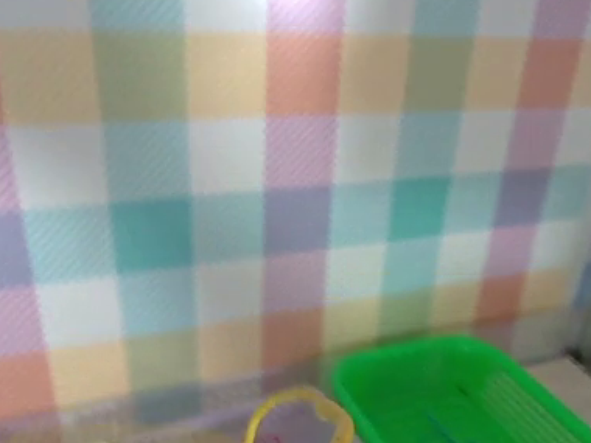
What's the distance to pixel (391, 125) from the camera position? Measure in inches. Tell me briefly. The distance between the lens and pixel (391, 125) is 29.9 in.
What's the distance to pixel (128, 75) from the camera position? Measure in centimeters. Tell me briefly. From the viewpoint of this photo, pixel (128, 75) is 63.4 cm away.
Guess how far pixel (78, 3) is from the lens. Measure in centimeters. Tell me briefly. Seen from the camera, pixel (78, 3) lies at a depth of 59.7 cm.
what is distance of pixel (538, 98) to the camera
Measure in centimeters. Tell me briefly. Pixel (538, 98) is at a depth of 82.3 cm.
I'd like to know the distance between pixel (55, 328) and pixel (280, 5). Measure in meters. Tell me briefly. The straight-line distance between pixel (55, 328) and pixel (280, 5) is 0.437 m.
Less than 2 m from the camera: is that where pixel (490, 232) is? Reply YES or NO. YES
